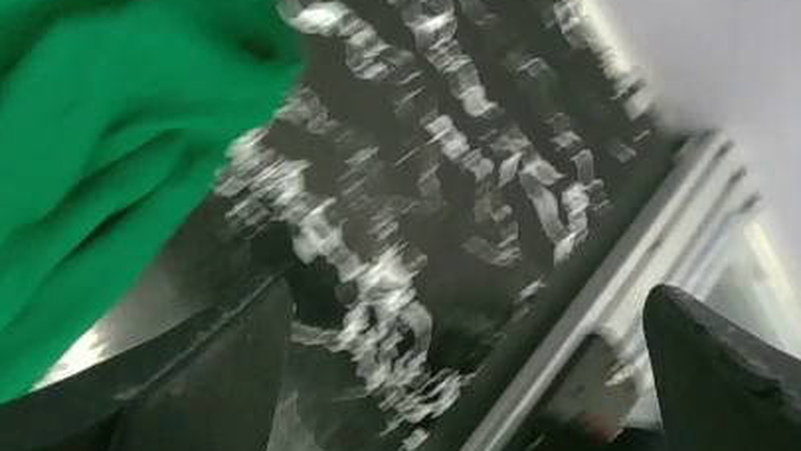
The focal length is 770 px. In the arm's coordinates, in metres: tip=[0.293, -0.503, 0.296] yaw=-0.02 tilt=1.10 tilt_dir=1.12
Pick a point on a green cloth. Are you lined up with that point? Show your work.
Green cloth: at (64, 48)
Spot straight below the gripper: (120, 271)
Error right in the image ~ -0.032 m
Error up in the image ~ 0.089 m
Image right, in the arm's axes = (cos(yaw), sin(yaw)) = (cos(-0.02), sin(-0.02)) = (1.000, -0.020)
Image up, in the arm's axes = (-sin(yaw), cos(yaw)) = (0.020, 1.000)
Move = error right * image right + error up * image up = -0.032 * (1.000, -0.020) + 0.089 * (0.020, 1.000) = (-0.030, 0.090) m
New position = tip + move = (0.293, -0.503) + (-0.030, 0.090) = (0.263, -0.413) m
Length of the move = sqrt((-0.030)**2 + 0.090**2) = 0.095 m
Lined up (within 0.02 m)? 0.095 >= 0.02, so no
